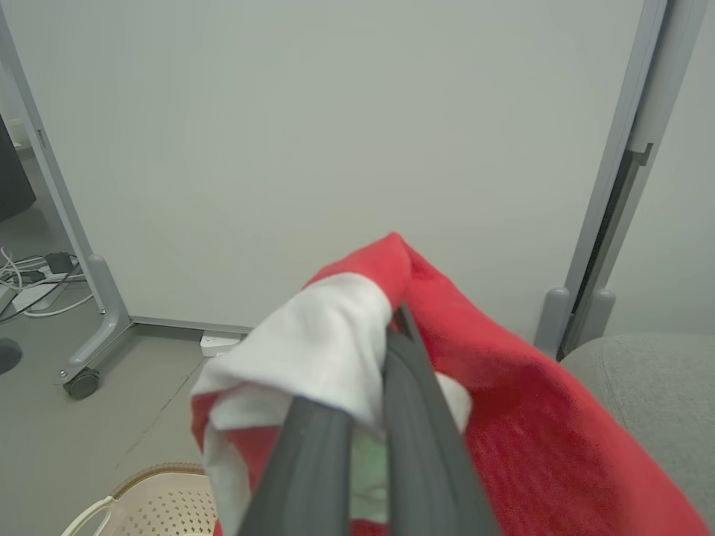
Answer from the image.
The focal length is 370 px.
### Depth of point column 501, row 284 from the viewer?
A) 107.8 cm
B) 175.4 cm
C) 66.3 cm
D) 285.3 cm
C

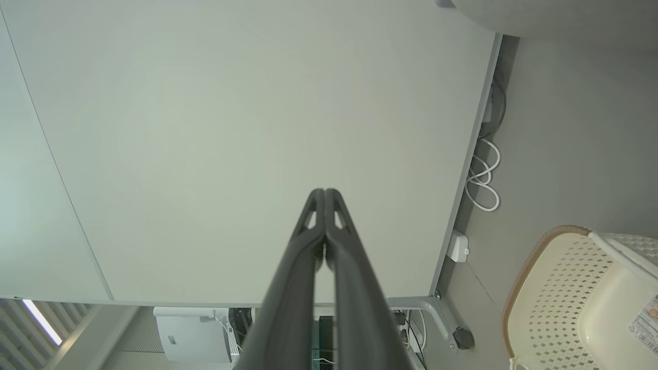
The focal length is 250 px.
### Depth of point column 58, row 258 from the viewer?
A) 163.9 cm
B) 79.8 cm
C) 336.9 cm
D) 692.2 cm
B

